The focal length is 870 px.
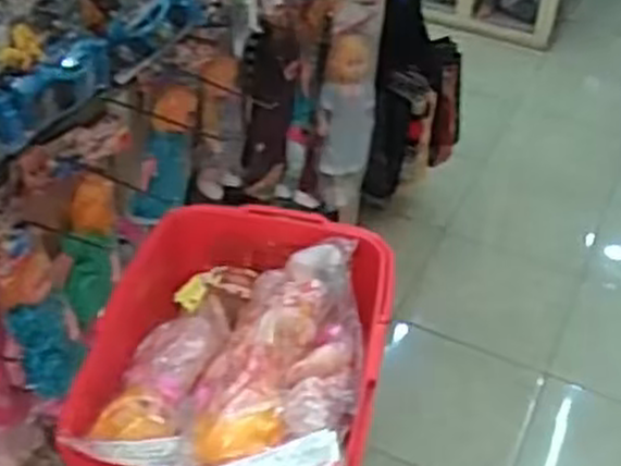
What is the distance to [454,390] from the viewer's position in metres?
1.86

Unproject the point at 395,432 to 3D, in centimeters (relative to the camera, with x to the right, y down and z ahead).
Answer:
(17.2, 40.5, 176.2)

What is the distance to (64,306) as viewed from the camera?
4.320 ft

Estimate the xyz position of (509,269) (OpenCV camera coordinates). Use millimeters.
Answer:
(525, 96, 2281)

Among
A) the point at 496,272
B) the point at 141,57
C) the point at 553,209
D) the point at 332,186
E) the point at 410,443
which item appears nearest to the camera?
the point at 141,57

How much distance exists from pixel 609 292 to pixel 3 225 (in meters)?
1.50

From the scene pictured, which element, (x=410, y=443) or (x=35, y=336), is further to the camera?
(x=410, y=443)

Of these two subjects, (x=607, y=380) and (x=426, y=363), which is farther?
(x=607, y=380)

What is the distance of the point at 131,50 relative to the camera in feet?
3.80

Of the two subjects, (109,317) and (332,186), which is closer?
(109,317)

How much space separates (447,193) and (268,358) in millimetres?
1610

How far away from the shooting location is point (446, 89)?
2.21m

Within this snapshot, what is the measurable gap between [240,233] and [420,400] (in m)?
0.92

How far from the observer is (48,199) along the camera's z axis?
129.2 centimetres

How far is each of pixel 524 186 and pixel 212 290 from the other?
6.102 ft

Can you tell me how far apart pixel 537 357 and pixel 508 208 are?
0.59 m

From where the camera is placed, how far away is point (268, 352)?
0.83m

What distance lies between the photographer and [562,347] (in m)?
2.14

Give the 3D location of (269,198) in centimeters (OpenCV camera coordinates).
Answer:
(-9.8, -8.1, 206.9)

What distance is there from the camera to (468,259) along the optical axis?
2.32m

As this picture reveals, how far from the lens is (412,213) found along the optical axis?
2.41 metres

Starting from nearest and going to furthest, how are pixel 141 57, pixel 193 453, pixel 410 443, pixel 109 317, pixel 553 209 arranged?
pixel 193 453, pixel 109 317, pixel 141 57, pixel 410 443, pixel 553 209

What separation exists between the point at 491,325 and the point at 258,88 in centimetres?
84.6
